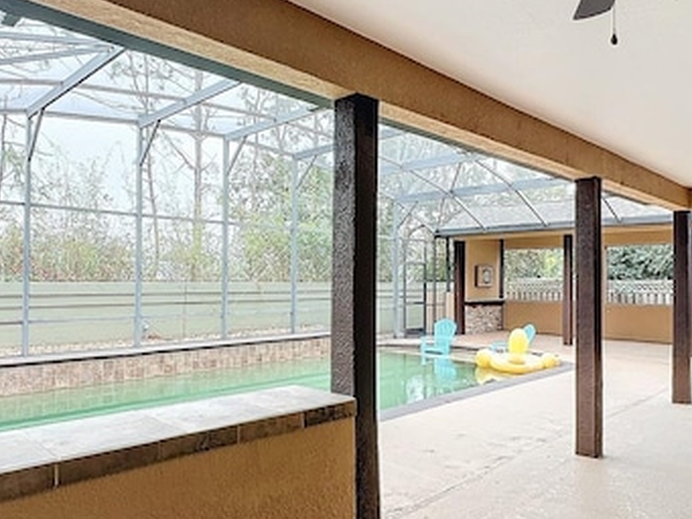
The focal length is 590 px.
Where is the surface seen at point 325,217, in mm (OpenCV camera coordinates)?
(-411, -775, 11160)

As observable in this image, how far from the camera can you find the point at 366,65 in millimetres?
2476

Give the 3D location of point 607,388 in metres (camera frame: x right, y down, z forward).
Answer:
(3.20, 1.60, 7.33)

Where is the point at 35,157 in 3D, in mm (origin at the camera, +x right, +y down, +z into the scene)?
(-4092, -1339, 7585)

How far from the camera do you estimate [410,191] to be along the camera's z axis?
11.9 m

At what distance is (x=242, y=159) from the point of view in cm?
978

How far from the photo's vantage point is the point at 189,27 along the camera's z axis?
72.6 inches

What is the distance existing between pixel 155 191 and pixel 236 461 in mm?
7928

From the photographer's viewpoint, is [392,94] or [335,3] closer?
[335,3]

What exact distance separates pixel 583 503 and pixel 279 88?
2.93 meters

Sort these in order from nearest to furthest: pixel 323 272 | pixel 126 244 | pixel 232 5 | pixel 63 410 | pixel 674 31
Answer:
pixel 232 5 → pixel 674 31 → pixel 63 410 → pixel 126 244 → pixel 323 272

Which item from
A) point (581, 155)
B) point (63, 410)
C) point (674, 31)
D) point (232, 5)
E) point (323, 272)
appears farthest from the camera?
point (323, 272)

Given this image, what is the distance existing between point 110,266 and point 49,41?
4.37 m

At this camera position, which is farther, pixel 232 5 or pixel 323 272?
pixel 323 272

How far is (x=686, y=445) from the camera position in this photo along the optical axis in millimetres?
4781

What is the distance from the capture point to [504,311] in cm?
1424

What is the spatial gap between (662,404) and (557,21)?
526cm

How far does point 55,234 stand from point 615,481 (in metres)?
7.41

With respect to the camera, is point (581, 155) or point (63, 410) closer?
point (581, 155)

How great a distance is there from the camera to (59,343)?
8418 millimetres

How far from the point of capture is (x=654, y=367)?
8875 mm

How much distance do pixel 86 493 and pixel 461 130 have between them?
239 centimetres

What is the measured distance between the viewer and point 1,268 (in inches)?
307
